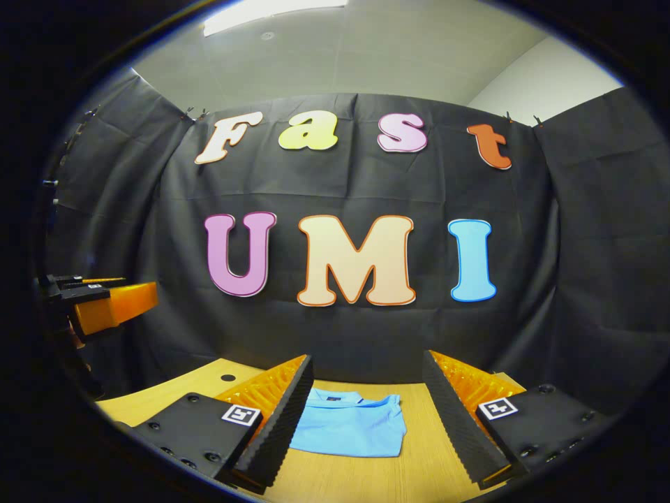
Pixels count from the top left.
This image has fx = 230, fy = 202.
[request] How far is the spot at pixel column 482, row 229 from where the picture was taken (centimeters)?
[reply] 63 centimeters.
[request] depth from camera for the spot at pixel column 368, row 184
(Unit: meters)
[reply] 0.71 meters.
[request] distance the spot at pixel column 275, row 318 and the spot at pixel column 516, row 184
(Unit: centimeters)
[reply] 109 centimeters.
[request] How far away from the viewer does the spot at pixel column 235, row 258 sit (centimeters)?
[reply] 68 centimeters.
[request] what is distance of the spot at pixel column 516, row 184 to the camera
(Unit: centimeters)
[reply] 64 centimeters.
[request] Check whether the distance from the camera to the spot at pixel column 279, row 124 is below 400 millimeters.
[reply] No.
